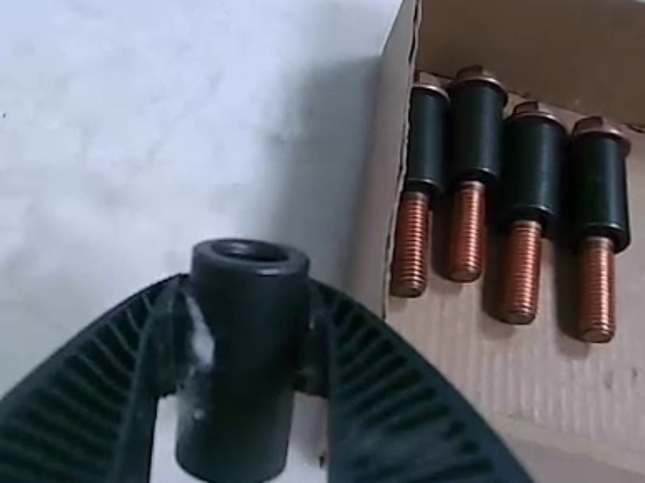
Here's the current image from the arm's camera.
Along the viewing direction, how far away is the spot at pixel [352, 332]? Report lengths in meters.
0.121 m
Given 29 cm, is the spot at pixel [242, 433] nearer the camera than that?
yes
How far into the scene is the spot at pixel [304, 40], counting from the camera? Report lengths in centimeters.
26.4 cm
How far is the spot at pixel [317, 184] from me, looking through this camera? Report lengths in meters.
0.232 m
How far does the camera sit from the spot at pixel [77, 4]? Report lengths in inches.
9.9 in
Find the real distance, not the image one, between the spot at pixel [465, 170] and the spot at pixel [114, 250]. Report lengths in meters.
0.105 m
